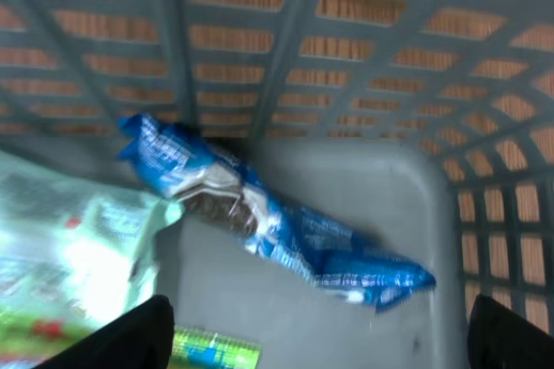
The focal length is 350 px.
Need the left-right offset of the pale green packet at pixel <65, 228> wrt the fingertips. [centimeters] 12.2 centimeters to the left
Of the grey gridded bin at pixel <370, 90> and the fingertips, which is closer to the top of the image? the grey gridded bin at pixel <370, 90>
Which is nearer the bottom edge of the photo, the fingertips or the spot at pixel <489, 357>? the spot at pixel <489, 357>
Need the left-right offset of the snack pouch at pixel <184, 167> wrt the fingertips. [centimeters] 6.5 centimeters to the left
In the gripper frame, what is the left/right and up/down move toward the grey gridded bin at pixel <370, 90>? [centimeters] 2.6 centimeters to the right, 4.5 centimeters up
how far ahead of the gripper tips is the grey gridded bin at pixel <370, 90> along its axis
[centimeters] around 9.3 centimeters
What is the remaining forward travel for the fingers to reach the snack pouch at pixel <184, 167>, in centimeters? around 9.1 centimeters
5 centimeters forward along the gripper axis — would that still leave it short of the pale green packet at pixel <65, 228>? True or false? true
